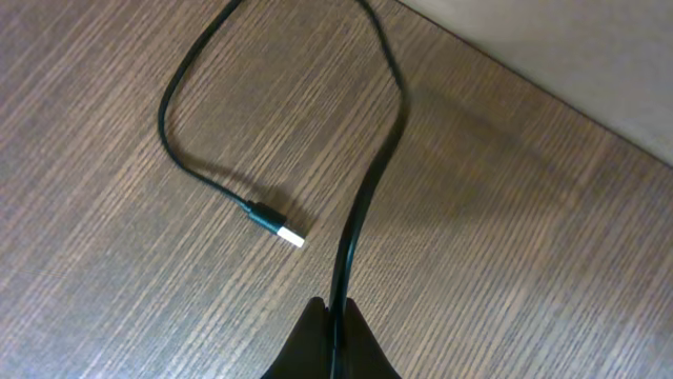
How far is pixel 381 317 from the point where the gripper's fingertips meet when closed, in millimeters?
78

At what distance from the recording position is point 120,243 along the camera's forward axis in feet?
0.540

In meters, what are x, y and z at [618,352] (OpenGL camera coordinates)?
(0.139, -0.080, -0.165)

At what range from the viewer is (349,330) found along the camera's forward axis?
0.236ft

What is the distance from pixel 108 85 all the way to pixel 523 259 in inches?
8.97

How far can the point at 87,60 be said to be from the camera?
0.175 m

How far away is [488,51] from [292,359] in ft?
0.599

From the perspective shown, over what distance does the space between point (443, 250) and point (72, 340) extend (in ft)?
0.598

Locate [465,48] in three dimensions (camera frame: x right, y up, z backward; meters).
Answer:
(0.071, 0.075, -0.181)

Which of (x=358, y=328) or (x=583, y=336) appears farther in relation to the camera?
(x=583, y=336)

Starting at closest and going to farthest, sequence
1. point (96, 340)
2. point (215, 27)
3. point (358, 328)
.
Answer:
point (358, 328), point (96, 340), point (215, 27)

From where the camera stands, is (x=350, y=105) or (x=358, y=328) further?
(x=350, y=105)

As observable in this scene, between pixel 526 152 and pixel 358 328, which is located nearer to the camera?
pixel 358 328

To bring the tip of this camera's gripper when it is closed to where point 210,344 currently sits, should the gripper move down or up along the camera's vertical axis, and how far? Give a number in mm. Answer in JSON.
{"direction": "down", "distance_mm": 39}

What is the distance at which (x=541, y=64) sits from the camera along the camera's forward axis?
0.171 metres

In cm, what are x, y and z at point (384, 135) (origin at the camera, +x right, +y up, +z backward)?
(2.6, 2.7, -17.5)

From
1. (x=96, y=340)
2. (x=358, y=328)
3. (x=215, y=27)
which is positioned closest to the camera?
(x=358, y=328)

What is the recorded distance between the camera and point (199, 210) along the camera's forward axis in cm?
16.8

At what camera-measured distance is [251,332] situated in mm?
161

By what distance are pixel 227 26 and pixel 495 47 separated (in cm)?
14.1

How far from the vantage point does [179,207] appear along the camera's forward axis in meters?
0.167

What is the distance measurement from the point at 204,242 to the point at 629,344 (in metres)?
0.214

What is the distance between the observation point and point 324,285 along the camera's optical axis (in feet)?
0.541

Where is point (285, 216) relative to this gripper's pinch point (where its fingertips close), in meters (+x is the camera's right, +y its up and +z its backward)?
(-0.023, 0.022, -0.068)

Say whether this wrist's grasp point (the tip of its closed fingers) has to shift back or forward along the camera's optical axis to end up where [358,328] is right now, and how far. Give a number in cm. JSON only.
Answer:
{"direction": "back", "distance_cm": 2.3}

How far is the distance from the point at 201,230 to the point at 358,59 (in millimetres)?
118

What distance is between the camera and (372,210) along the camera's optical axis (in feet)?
0.557
